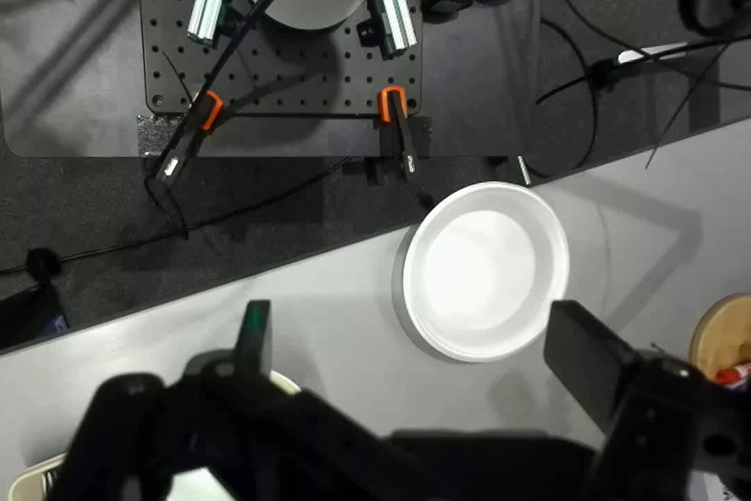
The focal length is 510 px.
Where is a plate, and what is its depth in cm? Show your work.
Pixel: (480, 272)
Endpoints: (438, 351), (532, 191)
Size in pixels = √((532 - 438)² + (351 - 191)²) = 186 px
Real size ≈ 22.5 cm
Depth = focal length × real size / size in pixels = 510 × 22.5 / 186 = 61.7 cm
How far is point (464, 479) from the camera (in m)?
0.085
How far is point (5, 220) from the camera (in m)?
1.259
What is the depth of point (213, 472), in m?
0.117
